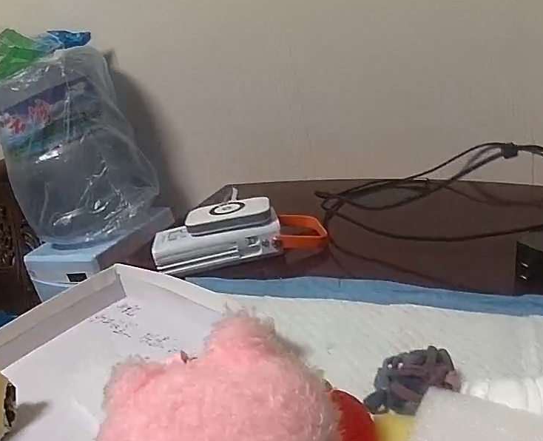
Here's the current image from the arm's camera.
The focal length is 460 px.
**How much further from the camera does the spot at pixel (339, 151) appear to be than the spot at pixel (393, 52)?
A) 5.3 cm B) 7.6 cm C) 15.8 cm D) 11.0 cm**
D

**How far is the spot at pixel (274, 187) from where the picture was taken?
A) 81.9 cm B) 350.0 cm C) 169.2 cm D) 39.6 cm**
A

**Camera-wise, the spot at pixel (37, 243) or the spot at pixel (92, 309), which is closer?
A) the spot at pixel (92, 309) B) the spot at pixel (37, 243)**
A

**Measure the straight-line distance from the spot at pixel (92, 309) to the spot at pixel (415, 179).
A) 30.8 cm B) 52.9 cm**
B

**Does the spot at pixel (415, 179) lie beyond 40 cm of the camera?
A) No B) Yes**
B

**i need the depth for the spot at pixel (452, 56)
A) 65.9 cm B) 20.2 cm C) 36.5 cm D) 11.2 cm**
A

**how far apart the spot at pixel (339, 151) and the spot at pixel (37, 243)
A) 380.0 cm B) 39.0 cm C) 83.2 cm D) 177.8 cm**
C

